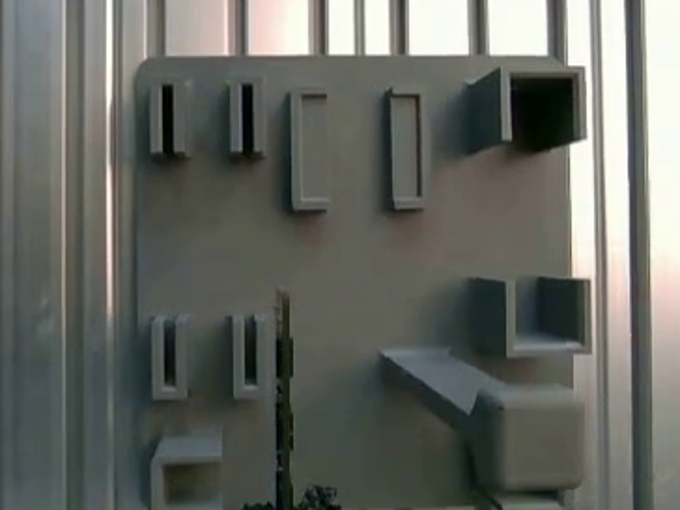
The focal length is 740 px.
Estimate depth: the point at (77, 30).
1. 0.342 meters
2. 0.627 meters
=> 1
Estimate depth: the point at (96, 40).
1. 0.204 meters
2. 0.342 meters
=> 2
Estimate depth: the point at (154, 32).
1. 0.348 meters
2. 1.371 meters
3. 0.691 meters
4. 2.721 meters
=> 1
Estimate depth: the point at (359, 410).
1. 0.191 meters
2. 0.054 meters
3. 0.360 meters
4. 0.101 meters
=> 3
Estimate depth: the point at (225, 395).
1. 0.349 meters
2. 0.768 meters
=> 1
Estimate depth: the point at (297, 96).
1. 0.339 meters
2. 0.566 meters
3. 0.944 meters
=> 1
